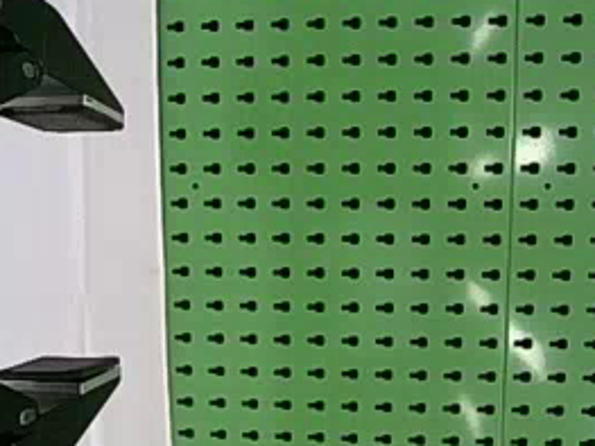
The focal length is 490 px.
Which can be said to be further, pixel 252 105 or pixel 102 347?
pixel 252 105

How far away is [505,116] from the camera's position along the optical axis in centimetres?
64.7

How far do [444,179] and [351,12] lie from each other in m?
0.26

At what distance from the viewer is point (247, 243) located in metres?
0.71

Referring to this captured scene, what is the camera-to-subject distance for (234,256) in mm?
714

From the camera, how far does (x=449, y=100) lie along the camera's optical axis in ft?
2.15

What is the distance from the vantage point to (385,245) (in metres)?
0.68

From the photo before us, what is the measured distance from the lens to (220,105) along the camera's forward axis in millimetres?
706

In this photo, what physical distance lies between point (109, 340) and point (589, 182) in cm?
64.7

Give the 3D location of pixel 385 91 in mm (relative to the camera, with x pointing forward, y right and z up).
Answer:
(669, 122, 179)

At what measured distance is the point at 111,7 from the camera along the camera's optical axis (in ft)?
2.13

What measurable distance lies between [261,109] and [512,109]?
0.34 meters

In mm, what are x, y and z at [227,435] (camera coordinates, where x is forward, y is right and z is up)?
(724, -104, -318)

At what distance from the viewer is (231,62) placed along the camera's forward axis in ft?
2.28

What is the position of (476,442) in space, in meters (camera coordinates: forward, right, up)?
(0.674, 0.259, -0.318)

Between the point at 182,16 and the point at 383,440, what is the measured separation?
0.67 m

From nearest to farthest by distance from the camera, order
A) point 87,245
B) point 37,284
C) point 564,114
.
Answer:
1. point 37,284
2. point 87,245
3. point 564,114

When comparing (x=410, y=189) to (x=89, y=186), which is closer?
(x=89, y=186)

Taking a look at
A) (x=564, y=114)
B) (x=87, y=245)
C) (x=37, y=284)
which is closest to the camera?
(x=37, y=284)

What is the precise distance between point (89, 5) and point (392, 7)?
1.243 ft

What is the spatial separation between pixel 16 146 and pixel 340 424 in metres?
0.54

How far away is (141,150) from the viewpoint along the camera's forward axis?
663 mm

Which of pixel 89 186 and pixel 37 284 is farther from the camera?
pixel 89 186
